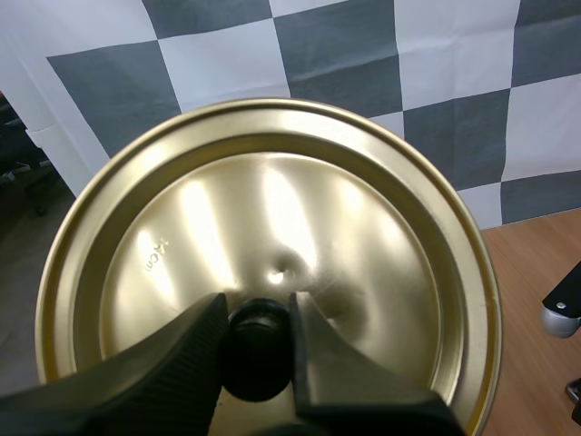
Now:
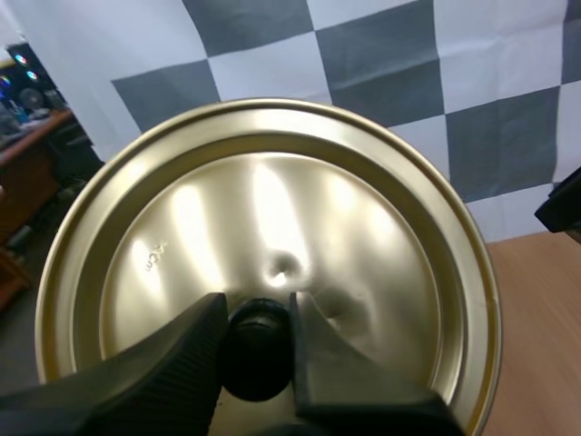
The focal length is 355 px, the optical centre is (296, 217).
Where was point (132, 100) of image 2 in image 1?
[73, 81]
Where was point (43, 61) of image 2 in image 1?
out of view
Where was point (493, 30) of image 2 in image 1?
[450, 29]
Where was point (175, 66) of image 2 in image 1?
[121, 47]
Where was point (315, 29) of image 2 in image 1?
[273, 16]
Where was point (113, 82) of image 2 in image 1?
[48, 59]
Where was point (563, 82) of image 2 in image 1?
[513, 85]
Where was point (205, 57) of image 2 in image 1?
[155, 38]
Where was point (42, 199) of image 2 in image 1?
out of view
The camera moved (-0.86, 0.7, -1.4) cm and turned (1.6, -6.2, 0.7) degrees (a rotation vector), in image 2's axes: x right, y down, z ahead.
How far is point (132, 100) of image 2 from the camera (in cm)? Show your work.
In image 1: (73, 81)
Lens distortion: small
Corrected for the turn = (73, 81) rotated by (-1.6, 6.2, -0.7) degrees = (124, 102)
Disparity in x = 124 - 132 = -8 px, too small to triangulate
Depth by eye ≈ 53.4 cm
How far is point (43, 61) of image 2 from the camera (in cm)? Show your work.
In image 1: out of view, so can't triangulate
Depth by eye ≈ 50.0 cm
